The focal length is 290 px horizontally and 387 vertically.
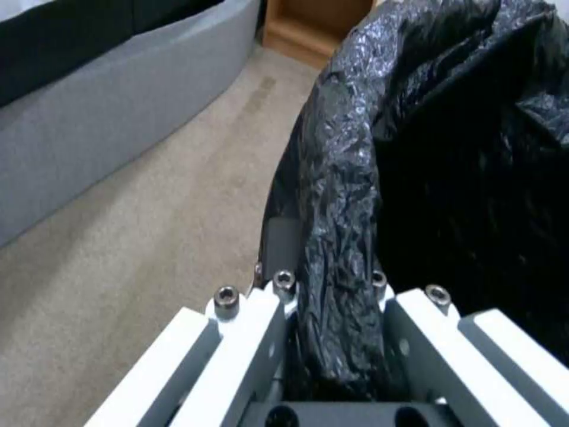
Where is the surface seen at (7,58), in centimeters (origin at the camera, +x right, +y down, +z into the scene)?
(-34.9, -14.6, 35.9)

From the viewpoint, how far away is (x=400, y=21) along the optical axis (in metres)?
0.14

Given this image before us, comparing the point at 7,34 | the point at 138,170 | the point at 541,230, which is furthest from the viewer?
the point at 138,170

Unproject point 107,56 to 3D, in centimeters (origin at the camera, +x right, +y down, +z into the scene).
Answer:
(-32.1, -21.2, 51.5)

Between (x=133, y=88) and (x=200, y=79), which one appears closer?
(x=133, y=88)

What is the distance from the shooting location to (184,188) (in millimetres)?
633

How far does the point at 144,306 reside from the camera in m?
0.46

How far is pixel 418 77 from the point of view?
0.505 ft

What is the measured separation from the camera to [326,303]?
0.295 feet

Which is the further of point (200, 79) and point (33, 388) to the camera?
point (200, 79)

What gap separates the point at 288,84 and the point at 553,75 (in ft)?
3.09

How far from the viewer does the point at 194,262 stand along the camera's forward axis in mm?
533

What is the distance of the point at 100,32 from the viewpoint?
0.49m

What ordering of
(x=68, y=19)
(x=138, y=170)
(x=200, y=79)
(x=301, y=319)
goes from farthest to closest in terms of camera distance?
(x=200, y=79) > (x=138, y=170) > (x=68, y=19) > (x=301, y=319)

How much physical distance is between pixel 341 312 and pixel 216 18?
0.81 metres

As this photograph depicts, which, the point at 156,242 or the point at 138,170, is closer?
the point at 156,242

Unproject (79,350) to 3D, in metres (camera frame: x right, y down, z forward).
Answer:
(-0.292, 0.145, 0.405)

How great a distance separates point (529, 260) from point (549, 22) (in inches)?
4.60

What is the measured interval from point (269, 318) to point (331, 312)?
0.02 metres

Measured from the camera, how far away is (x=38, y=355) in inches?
15.37

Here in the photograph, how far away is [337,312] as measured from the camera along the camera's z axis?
0.293 ft

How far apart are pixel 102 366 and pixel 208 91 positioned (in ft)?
1.94

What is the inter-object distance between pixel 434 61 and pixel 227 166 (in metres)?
0.60
